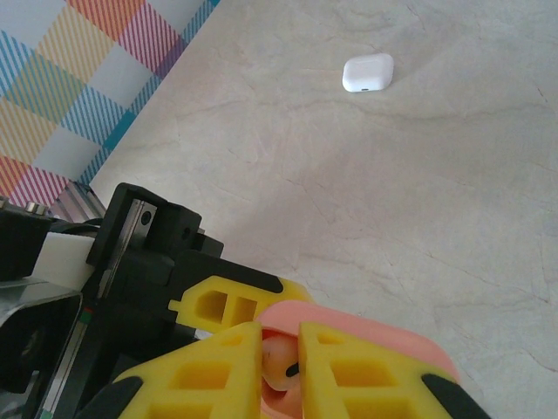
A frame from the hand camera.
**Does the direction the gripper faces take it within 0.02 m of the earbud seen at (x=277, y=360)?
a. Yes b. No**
a. Yes

